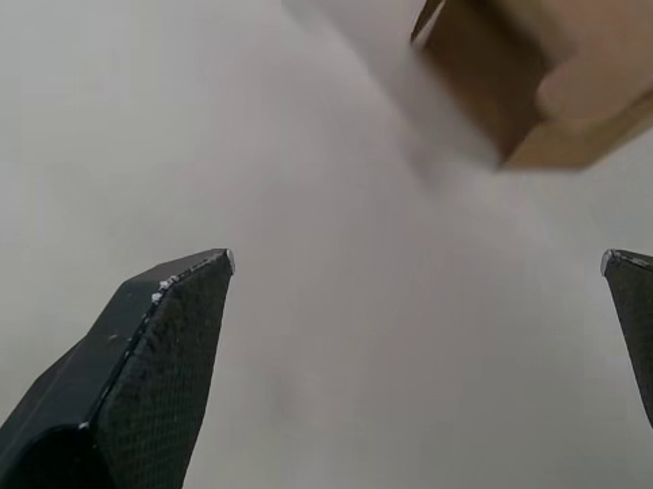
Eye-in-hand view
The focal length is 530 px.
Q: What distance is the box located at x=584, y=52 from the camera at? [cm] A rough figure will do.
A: 16 cm
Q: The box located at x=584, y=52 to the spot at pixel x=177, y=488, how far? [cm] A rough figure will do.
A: 17 cm
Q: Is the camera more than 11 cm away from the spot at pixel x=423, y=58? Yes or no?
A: yes
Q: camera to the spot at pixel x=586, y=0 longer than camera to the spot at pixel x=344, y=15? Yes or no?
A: no
